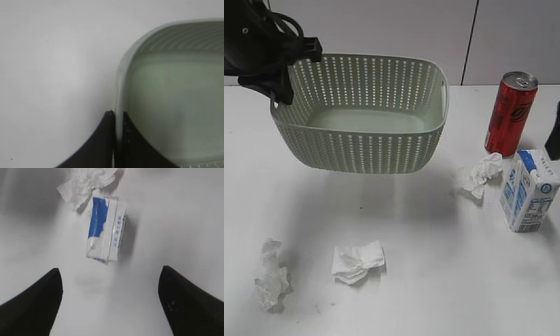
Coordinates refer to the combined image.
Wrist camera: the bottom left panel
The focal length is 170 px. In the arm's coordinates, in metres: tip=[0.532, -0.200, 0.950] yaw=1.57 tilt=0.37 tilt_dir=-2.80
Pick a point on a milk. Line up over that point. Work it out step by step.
Milk: pixel (105, 231)
Where the gripper would land: (121, 253)
Offset right in the picture: about -0.012 m
Offset up in the picture: about 0.036 m
Picture right, in the arm's axes = (cos(yaw), sin(yaw)) = (cos(1.57), sin(1.57)) = (0.001, 1.000)
Picture up, in the arm's axes = (-sin(yaw), cos(yaw)) = (-1.000, 0.001)
Move = offset right * picture right + offset up * picture up = -0.012 * (0.001, 1.000) + 0.036 * (-1.000, 0.001) = (-0.036, -0.012) m
Goal = tip + move = (0.532, -0.200) + (-0.036, -0.012) = (0.496, -0.212) m
Length of the move = sqrt((-0.036)^2 + (-0.012)^2) = 0.038 m
Lined up before the move (within 0.02 m)? 0.038 >= 0.02, so no
